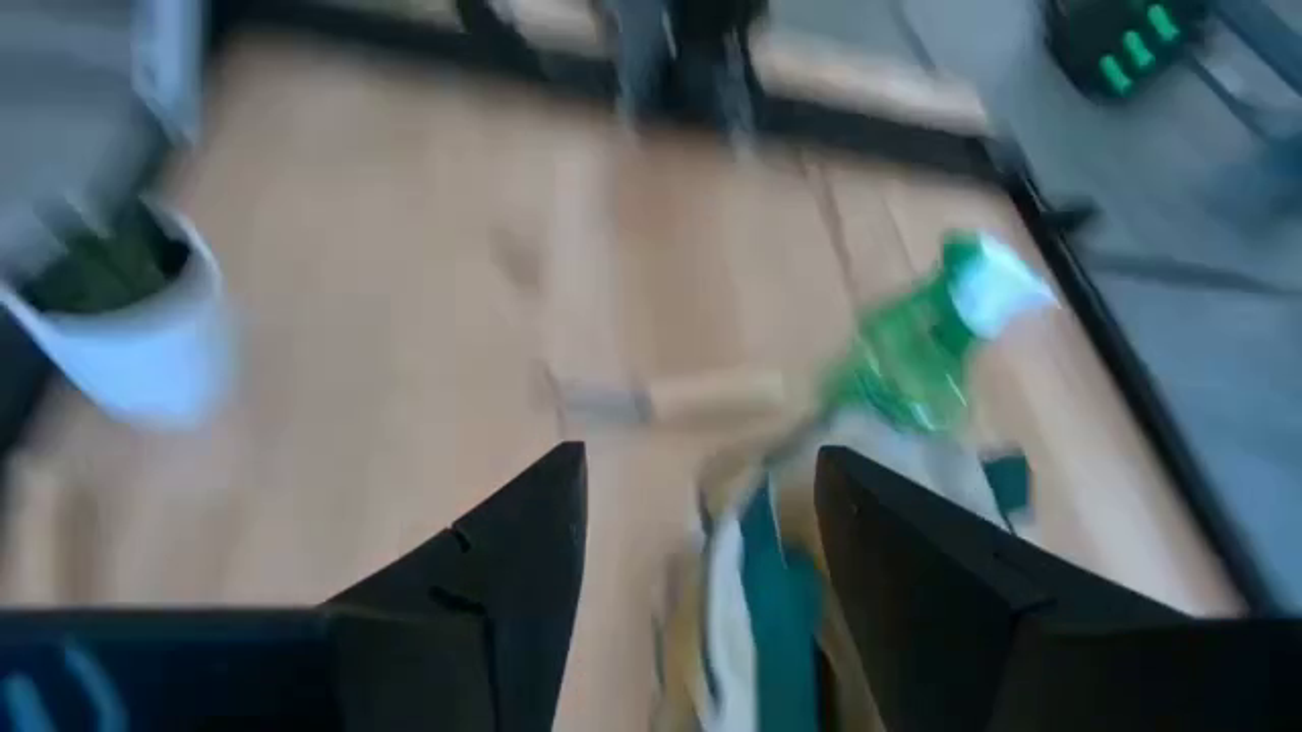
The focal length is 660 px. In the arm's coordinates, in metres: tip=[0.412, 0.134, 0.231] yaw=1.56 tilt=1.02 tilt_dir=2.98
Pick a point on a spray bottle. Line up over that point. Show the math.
Spray bottle: pixel (916, 346)
Spot straight below the gripper: (543, 714)
Error right in the image ≈ 0.196 m
Error up in the image ≈ 0.195 m
Image right, in the arm's axes = (cos(yaw), sin(yaw)) = (cos(1.56), sin(1.56)) = (0.011, 1.000)
Image up, in the arm's axes = (-sin(yaw), cos(yaw)) = (-1.000, 0.011)
Move = error right × image right + error up × image up = 0.196 × (0.011, 1.000) + 0.195 × (-1.000, 0.011) = (-0.193, 0.198) m
Target = tip + move = (0.412, 0.134) + (-0.193, 0.198) = (0.219, 0.332) m
Distance to move = √((-0.193)² + 0.198²) = 0.277 m
Already lined up (within 0.02 m)? 0.277 ≥ 0.02, so no
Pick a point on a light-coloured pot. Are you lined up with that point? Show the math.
Light-coloured pot: pixel (123, 328)
Spot straight below the gripper: (543, 714)
Error right in the image ≈ -0.198 m
Error up in the image ≈ 0.124 m
Image right, in the arm's axes = (cos(yaw), sin(yaw)) = (cos(1.56), sin(1.56)) = (0.011, 1.000)
Image up, in the arm's axes = (-sin(yaw), cos(yaw)) = (-1.000, 0.011)
Move = error right × image right + error up × image up = -0.198 × (0.011, 1.000) + 0.124 × (-1.000, 0.011) = (-0.126, -0.197) m
Target = tip + move = (0.412, 0.134) + (-0.126, -0.197) = (0.286, -0.063) m
Distance to move = √((-0.126)² + (-0.197)²) = 0.234 m
Lined up (within 0.02 m)? 0.234 ≥ 0.02, so no
